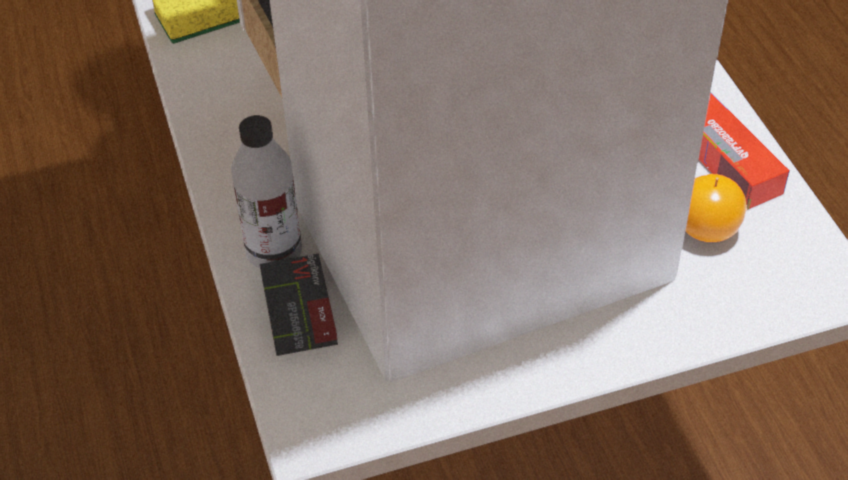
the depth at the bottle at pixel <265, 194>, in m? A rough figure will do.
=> I'd say 1.3 m.
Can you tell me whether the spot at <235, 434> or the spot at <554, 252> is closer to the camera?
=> The spot at <554, 252>, it seems.
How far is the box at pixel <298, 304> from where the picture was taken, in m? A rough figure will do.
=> I'd say 1.3 m.
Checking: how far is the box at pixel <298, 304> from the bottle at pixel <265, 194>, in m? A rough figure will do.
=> I get 0.1 m.
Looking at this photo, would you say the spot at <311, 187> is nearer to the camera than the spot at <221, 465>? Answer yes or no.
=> yes
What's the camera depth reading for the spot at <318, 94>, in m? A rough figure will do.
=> Somewhere near 1.1 m.
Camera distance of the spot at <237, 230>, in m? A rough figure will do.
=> It's 1.4 m away.
